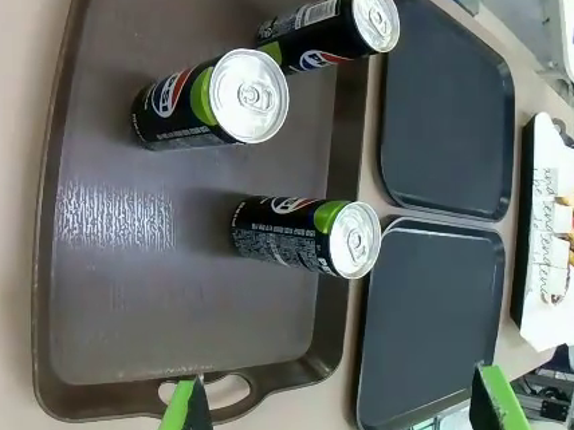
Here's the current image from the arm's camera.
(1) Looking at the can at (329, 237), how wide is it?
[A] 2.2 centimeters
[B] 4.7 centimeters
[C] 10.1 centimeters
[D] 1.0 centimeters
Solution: [B]
